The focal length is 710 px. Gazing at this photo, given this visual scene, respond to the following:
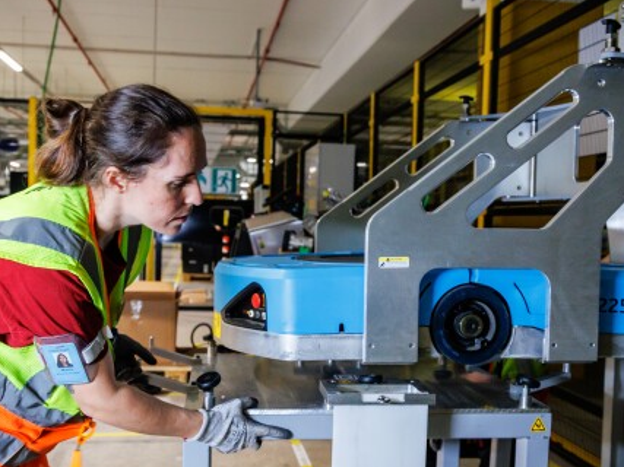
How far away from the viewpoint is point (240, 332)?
176cm

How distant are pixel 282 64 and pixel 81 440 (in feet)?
42.8

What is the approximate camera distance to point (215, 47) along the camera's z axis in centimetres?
1313

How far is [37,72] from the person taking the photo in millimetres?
15731

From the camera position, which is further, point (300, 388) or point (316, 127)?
point (316, 127)

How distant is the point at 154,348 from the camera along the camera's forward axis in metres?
2.15

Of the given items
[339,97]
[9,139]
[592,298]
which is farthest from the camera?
[9,139]

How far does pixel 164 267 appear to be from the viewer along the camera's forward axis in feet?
58.0

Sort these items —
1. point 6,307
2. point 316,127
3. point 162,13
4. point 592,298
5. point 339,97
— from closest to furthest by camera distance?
point 6,307
point 592,298
point 162,13
point 339,97
point 316,127

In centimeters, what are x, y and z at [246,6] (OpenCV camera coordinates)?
(-98, -337, 1075)

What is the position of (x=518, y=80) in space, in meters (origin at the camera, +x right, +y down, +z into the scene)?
(1.34, -0.99, 4.71)

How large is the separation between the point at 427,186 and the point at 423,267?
0.19m

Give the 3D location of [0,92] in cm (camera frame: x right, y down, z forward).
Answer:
(-793, -358, 1820)

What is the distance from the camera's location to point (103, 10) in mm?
11159

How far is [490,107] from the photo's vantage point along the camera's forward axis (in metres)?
4.84

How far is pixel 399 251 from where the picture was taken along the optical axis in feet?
5.39

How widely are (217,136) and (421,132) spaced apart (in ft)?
46.7

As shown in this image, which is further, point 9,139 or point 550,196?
point 9,139

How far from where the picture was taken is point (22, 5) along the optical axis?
11011 millimetres

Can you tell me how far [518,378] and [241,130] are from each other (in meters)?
17.2

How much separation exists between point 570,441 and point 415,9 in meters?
5.72

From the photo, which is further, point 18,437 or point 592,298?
point 592,298

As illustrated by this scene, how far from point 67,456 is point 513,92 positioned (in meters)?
3.61
